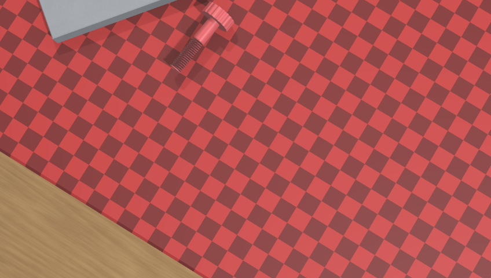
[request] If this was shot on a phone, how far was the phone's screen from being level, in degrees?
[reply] 5
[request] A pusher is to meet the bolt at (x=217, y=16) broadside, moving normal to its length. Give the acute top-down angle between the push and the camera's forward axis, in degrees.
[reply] 51
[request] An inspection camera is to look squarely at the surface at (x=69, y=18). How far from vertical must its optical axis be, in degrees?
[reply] 0
